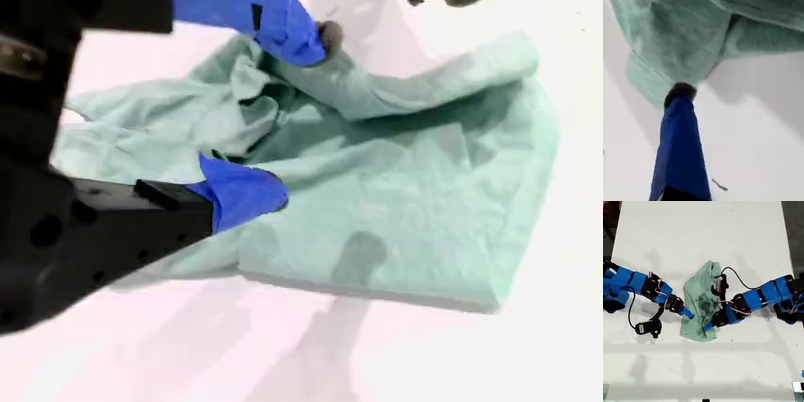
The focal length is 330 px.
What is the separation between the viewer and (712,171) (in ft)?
0.763

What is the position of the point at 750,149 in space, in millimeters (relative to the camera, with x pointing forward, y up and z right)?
(207, -31, 29)

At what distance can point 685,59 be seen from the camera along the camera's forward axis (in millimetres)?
198

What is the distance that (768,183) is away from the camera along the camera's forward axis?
0.687 feet

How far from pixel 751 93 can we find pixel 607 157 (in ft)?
0.563

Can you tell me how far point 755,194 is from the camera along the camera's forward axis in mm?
219

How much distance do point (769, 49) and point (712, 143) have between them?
0.079m

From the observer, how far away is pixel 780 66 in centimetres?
17.8

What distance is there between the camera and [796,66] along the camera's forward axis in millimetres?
173

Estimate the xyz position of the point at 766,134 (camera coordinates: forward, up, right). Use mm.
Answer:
(197, -20, 36)

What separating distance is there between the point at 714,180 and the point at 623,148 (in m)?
0.093

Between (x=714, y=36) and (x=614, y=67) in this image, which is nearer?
(x=714, y=36)

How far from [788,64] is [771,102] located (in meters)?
0.024

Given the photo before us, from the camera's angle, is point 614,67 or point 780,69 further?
point 614,67

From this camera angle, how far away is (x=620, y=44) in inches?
9.30

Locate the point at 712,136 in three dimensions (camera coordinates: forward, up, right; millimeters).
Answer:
(221, -24, 6)

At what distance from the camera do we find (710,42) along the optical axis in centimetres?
18.6

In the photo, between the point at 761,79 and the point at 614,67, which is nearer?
the point at 761,79

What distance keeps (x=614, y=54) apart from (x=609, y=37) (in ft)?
0.041

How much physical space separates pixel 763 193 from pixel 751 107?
6.0 centimetres

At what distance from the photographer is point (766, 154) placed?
0.663ft
